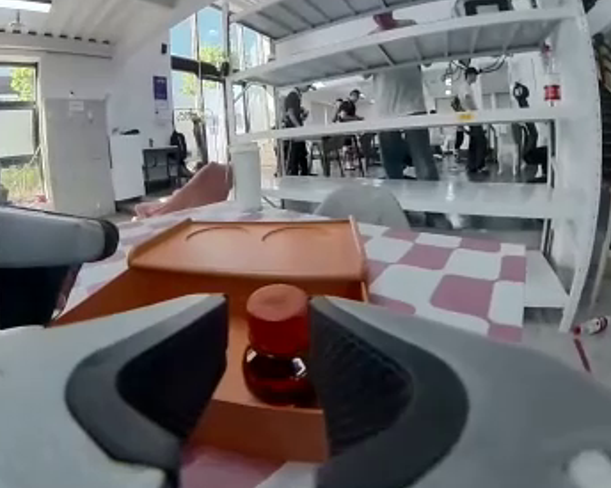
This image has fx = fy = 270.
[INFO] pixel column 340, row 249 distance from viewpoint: 283 millimeters
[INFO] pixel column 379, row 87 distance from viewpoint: 1683 millimeters
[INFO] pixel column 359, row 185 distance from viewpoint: 851 millimeters
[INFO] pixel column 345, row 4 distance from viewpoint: 1270 millimeters
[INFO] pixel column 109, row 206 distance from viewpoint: 3284 millimeters
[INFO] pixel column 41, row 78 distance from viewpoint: 2187 millimeters
